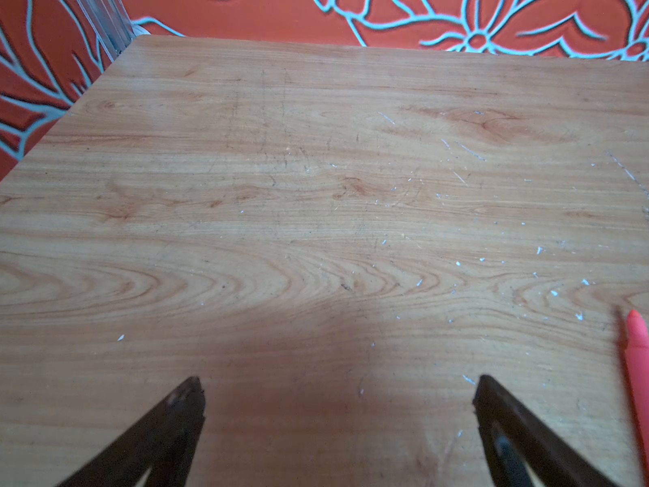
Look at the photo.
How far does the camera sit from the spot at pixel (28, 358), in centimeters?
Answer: 16.1 centimeters
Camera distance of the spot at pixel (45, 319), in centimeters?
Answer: 17.2 centimeters
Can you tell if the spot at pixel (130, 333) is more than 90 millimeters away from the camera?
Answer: yes
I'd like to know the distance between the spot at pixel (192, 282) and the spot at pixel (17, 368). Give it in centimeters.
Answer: 9.4 centimeters
